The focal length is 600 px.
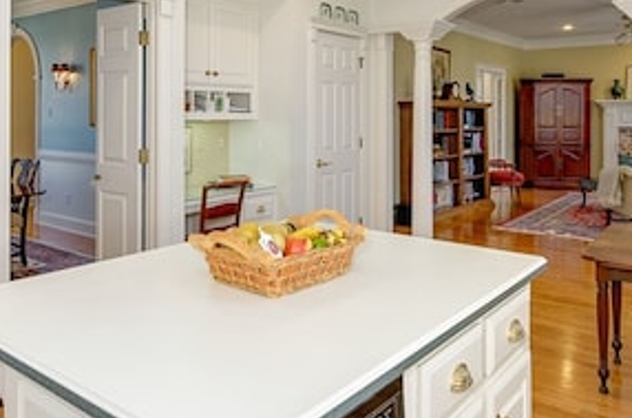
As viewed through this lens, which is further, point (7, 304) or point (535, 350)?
point (535, 350)

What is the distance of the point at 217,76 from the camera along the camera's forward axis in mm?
4436

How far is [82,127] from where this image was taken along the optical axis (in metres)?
6.09

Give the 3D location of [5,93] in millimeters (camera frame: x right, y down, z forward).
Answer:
(-1542, -578, 2868)

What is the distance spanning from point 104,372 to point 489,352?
100 cm

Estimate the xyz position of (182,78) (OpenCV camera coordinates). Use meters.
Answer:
(-0.86, -0.85, 3.73)

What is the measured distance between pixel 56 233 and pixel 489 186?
6.11m

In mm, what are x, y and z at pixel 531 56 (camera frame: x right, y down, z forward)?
(4138, -2995, 11421)

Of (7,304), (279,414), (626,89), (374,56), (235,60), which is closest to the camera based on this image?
(279,414)

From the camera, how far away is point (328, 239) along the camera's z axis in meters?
1.78

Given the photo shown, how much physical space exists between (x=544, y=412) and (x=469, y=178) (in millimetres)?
6483

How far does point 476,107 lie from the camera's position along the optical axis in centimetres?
910

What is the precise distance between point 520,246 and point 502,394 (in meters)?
4.93

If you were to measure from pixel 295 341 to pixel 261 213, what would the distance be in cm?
355

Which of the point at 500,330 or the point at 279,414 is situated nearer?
the point at 279,414

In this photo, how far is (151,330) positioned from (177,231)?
264cm

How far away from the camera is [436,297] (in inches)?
63.1

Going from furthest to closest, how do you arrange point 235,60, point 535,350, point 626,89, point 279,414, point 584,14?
point 626,89 > point 584,14 > point 235,60 > point 535,350 > point 279,414

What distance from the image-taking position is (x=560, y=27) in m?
9.79

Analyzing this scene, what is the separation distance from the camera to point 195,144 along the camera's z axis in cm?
473

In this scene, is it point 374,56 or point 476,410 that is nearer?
point 476,410

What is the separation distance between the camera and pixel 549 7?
26.1ft

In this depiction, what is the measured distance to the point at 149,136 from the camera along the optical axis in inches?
147
